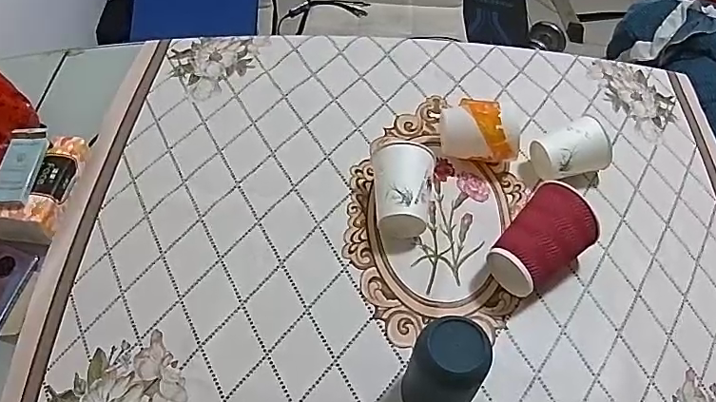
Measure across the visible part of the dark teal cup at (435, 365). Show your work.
Actual size ≈ 6.3 cm
Edges: (411, 354), (480, 388)
Size in pixels = √((480 − 411)² + (388 − 354)²) = 77 px
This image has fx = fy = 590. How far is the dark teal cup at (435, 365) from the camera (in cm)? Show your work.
Distance from the camera = focal length × actual size / size in pixels = 590 × 6.3 / 77 = 48.3 cm
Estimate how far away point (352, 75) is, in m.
0.770
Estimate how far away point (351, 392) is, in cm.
54.1
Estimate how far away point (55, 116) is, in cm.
76.8
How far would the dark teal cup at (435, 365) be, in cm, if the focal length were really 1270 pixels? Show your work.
Distance from the camera = focal length × actual size / size in pixels = 1270 × 6.3 / 77 = 103.9 cm
